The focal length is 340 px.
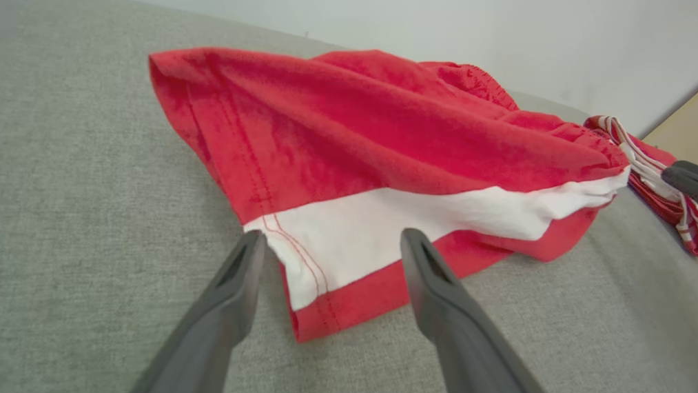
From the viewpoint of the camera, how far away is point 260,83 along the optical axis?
0.125 meters

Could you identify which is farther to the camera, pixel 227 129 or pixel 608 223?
pixel 608 223

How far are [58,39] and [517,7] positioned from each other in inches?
29.66

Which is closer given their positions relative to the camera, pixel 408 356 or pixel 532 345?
pixel 408 356

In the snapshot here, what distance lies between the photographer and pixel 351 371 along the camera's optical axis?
127mm

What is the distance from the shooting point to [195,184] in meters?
0.152

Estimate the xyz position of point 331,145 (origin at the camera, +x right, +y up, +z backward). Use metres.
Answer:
(-0.008, 0.021, -0.141)

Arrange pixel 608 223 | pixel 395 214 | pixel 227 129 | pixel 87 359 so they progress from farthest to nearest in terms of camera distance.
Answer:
pixel 608 223
pixel 395 214
pixel 227 129
pixel 87 359

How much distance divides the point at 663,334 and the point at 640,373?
2.11 inches

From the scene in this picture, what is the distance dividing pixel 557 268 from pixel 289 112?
0.193m

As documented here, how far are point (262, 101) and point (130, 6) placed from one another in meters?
0.214

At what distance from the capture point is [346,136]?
138 mm

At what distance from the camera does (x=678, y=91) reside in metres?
1.096

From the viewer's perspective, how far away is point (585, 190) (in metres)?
0.220

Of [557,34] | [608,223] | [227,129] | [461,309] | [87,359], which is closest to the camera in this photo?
[461,309]

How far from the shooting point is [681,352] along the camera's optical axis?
8.69 inches

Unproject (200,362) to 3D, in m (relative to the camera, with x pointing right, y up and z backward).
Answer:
(-0.028, -0.031, -0.062)

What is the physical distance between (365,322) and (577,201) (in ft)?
0.526

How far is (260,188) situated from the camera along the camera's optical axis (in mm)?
132

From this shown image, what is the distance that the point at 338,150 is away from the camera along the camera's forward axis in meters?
0.143

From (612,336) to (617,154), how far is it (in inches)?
4.73

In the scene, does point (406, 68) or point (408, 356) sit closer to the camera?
point (408, 356)

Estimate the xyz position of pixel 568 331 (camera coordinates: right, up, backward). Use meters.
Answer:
(0.116, -0.072, -0.188)
